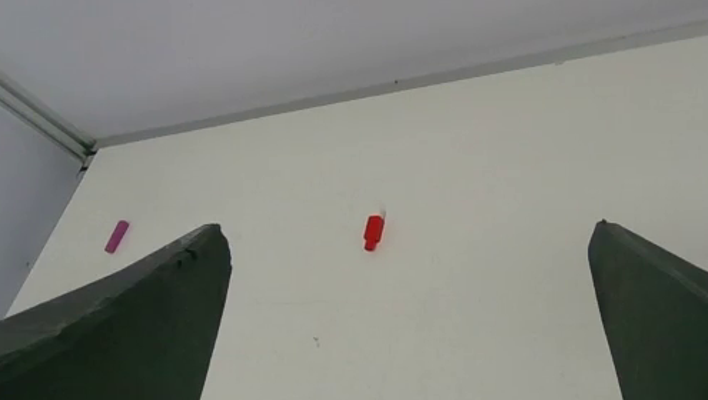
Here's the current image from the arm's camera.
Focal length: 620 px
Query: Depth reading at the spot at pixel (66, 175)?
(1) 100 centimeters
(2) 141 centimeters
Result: 1
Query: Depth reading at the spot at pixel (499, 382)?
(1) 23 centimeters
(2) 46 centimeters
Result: 2
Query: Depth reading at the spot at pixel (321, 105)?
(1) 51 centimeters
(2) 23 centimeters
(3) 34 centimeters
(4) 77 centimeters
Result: 4
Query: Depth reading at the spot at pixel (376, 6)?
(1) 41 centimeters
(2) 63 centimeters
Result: 2
